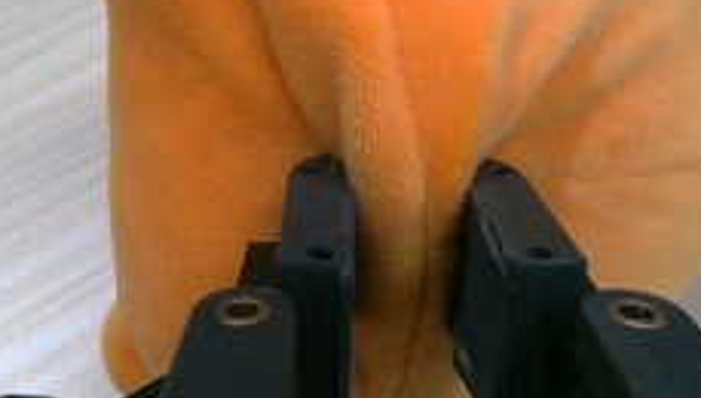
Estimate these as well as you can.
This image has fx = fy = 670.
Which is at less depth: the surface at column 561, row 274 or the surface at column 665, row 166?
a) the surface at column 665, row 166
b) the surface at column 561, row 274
b) the surface at column 561, row 274
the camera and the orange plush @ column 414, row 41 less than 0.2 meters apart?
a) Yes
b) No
a) Yes
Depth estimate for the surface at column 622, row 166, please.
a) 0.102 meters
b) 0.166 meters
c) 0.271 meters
a) 0.102 meters
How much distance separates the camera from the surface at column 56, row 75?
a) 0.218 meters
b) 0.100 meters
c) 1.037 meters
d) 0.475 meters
a) 0.218 meters
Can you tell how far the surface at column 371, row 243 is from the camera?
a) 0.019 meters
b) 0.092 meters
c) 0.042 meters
b) 0.092 meters
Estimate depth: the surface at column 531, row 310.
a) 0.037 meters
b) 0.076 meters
b) 0.076 meters
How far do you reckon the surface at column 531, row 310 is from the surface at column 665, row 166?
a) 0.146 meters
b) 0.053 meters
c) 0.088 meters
b) 0.053 meters
